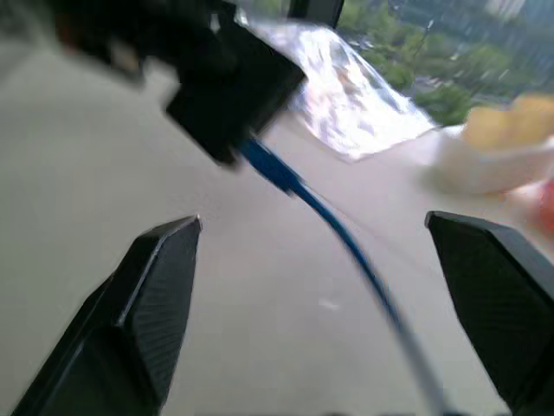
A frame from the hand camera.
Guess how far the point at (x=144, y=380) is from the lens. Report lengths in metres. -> About 0.064 m.
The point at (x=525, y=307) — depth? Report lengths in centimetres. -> About 6.3 cm.
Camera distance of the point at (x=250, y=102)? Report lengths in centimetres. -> About 14.6 cm.
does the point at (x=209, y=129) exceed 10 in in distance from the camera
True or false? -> False.
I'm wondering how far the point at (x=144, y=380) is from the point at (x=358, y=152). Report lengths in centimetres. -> About 42.2 cm.
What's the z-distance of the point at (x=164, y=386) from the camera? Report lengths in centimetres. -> About 7.0 cm.
